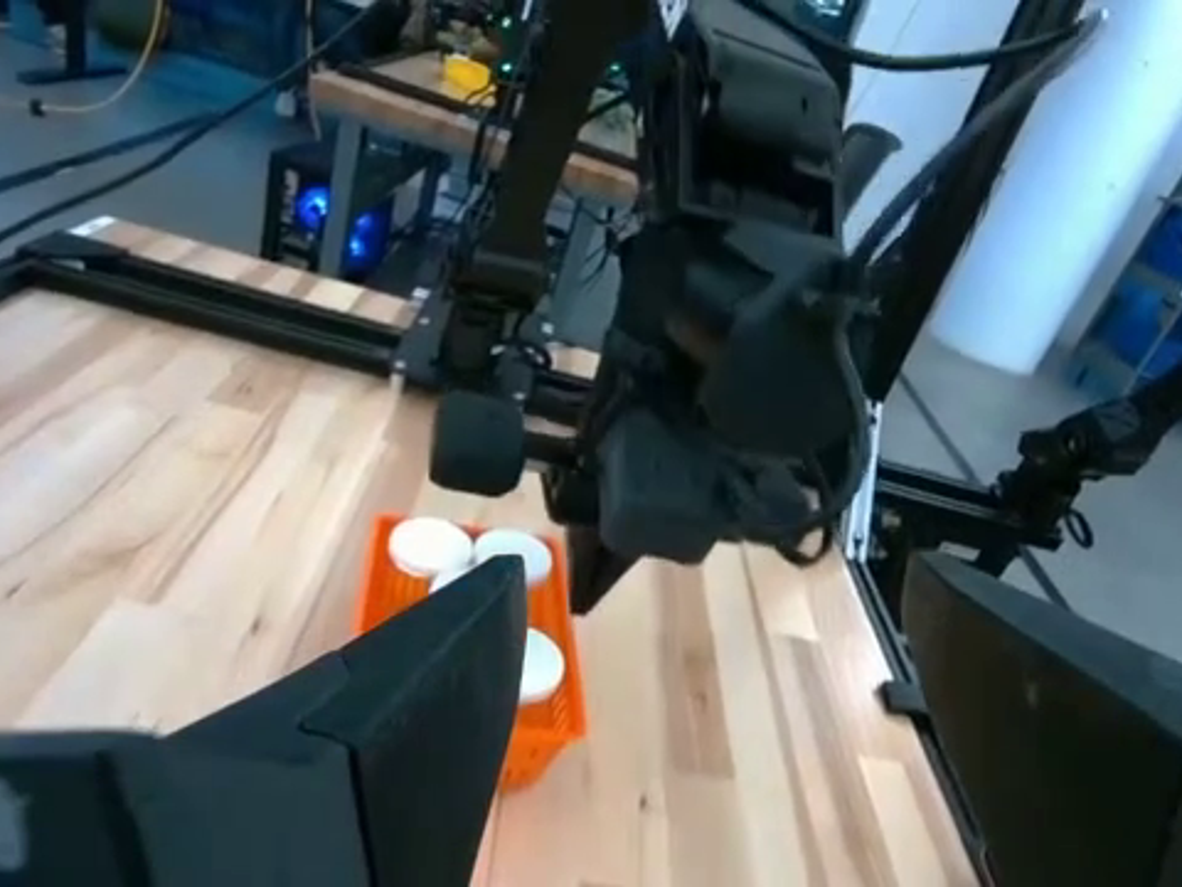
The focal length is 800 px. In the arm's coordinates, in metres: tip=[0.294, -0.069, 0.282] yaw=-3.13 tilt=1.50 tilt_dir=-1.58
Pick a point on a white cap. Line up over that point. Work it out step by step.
White cap: at (429, 543)
Where the gripper would land: below the picture
Offset right in the picture ~ -0.072 m
Offset up in the picture ~ 0.289 m
Picture right, in the arm's axes = (cos(yaw), sin(yaw)) = (cos(-3.13), sin(-3.13)) = (-1.000, -0.012)
Picture up, in the arm's axes = (-sin(yaw), cos(yaw)) = (0.012, -1.000)
Move = offset right * picture right + offset up * picture up = -0.072 * (-1.000, -0.012) + 0.289 * (0.012, -1.000) = (0.075, -0.288) m
Target = tip + move = (0.294, -0.069) + (0.075, -0.288) = (0.369, -0.357) m
Distance to move = sqrt(0.075**2 + (-0.288)**2) = 0.298 m
Lined up to begin with (within 0.02 m)? 0.298 >= 0.02, so no
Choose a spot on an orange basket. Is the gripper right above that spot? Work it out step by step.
Orange basket: at (550, 725)
Where the gripper would land: below the picture
Offset right in the picture ~ 0.015 m
Offset up in the picture ~ 0.204 m
Picture right, in the arm's axes = (cos(yaw), sin(yaw)) = (cos(-3.13), sin(-3.13)) = (-1.000, -0.012)
Picture up, in the arm's axes = (-sin(yaw), cos(yaw)) = (0.012, -1.000)
Move = offset right * picture right + offset up * picture up = 0.015 * (-1.000, -0.012) + 0.204 * (0.012, -1.000) = (-0.013, -0.204) m
Target = tip + move = (0.294, -0.069) + (-0.013, -0.204) = (0.281, -0.273) m
Distance to move = sqrt((-0.013)**2 + (-0.204)**2) = 0.204 m
Lined up (within 0.02 m)? 0.204 >= 0.02, so no
